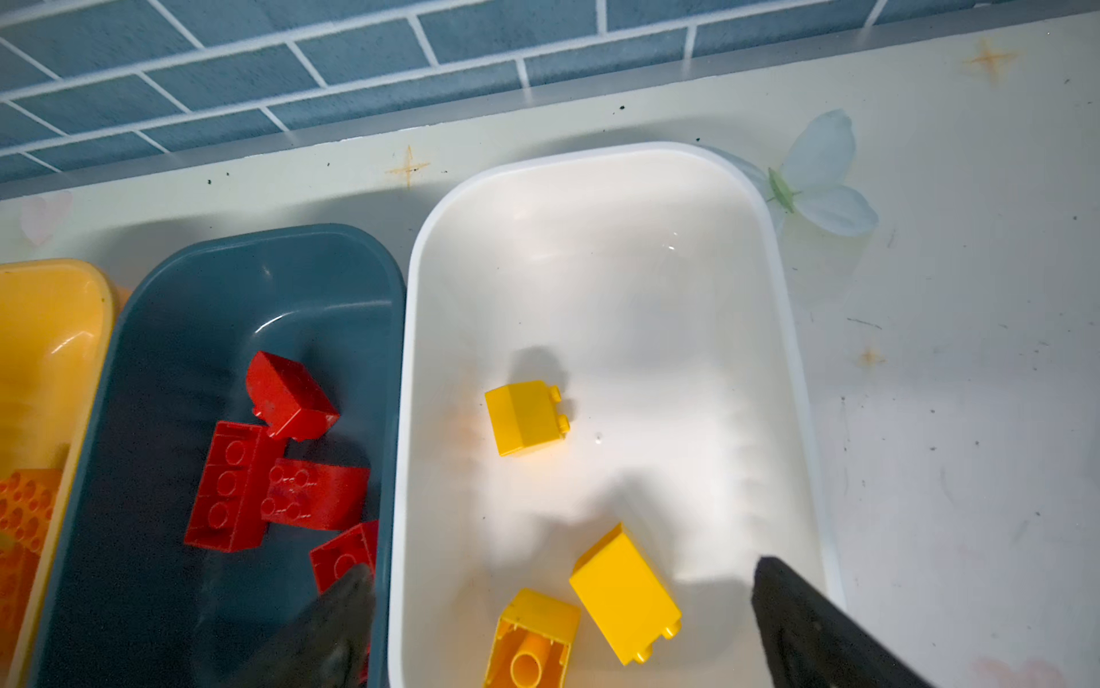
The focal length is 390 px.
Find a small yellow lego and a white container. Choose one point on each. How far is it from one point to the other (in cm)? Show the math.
Small yellow lego: pixel (628, 603), depth ≈ 16.6 cm
White container: pixel (597, 273), depth ≈ 23.8 cm
Gap across the image ≈ 14.6 cm
Depth gap = 23.8 − 16.6 = 7.2 cm
Distance = √(gap across the image² + depth gap²) = √(14.6² + 7.2²) = 16.3 cm
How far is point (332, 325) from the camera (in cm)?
25.8
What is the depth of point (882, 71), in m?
0.248
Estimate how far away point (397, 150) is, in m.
0.291
